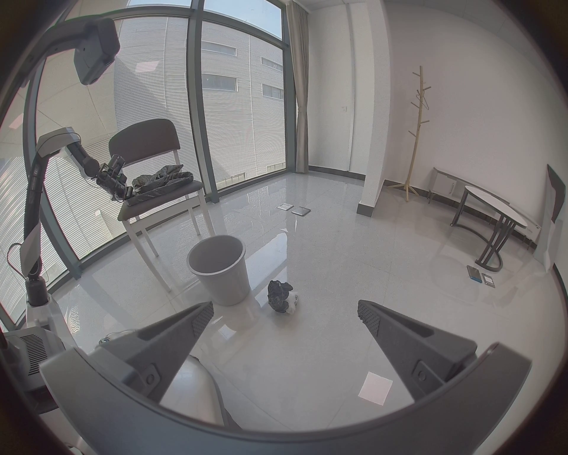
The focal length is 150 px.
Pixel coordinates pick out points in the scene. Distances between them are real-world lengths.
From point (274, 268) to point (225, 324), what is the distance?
1.176ft

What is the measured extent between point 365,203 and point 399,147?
1291mm

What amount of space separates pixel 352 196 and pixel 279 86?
1948mm

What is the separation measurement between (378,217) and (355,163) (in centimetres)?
133.0

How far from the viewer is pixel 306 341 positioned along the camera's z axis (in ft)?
1.54

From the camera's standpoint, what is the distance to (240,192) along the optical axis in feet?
5.71

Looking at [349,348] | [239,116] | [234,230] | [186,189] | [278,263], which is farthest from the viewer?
[239,116]

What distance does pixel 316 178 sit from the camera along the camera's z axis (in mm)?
2193

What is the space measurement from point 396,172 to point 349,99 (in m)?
1.26

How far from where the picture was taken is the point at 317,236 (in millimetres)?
999

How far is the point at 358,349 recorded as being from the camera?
0.42 m

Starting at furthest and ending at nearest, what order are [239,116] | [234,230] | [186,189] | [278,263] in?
1. [239,116]
2. [234,230]
3. [278,263]
4. [186,189]

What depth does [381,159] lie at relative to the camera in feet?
3.13

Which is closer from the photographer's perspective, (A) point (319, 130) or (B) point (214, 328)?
(B) point (214, 328)

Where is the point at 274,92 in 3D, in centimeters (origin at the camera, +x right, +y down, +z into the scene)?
(-14.1, -195.4, 175.9)

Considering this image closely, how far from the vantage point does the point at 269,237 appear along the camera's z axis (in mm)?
1004

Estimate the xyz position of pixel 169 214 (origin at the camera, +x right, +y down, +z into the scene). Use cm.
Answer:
(-47.0, -5.6, 53.5)

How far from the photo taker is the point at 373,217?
3.904 feet

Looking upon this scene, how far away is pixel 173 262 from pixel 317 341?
0.88m

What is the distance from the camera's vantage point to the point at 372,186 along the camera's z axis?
1.09m

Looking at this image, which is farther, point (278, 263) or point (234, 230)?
point (234, 230)

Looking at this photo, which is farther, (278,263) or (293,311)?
(278,263)

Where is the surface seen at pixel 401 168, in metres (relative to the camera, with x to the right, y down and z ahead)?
(1.641, -0.814, 1.707)
